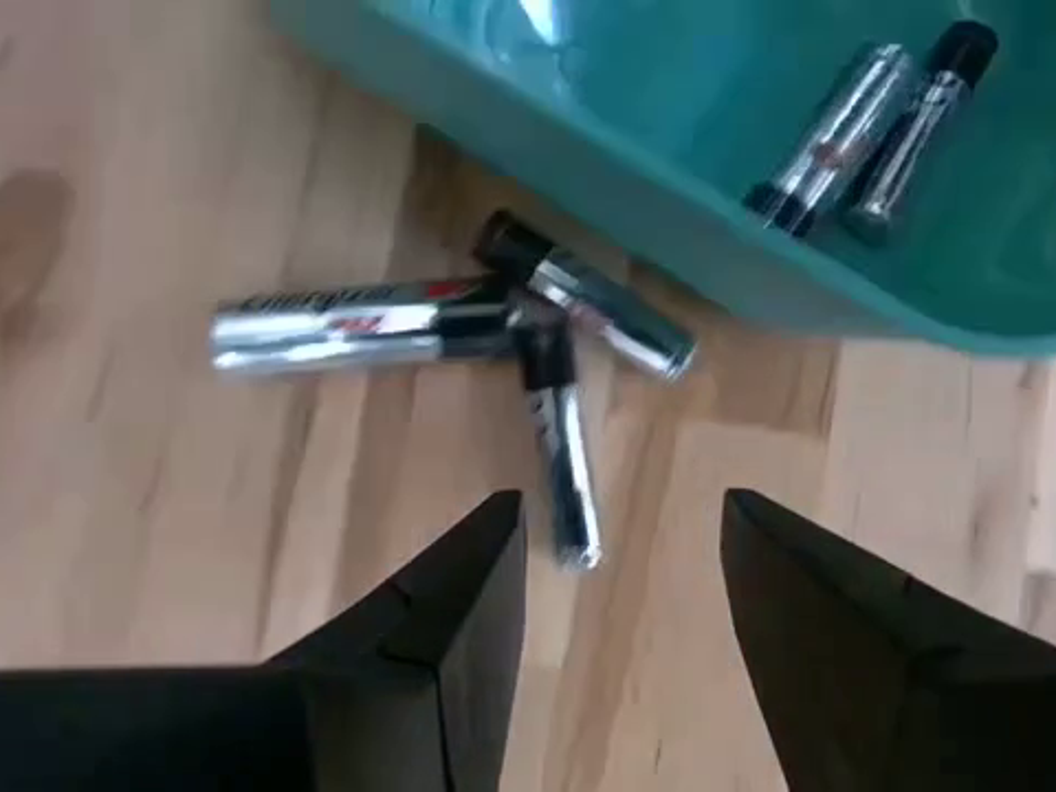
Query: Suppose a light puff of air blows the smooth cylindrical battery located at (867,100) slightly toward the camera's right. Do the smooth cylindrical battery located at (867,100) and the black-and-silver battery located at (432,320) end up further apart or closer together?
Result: Further apart
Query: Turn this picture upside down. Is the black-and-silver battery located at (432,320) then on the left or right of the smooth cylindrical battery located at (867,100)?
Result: Right
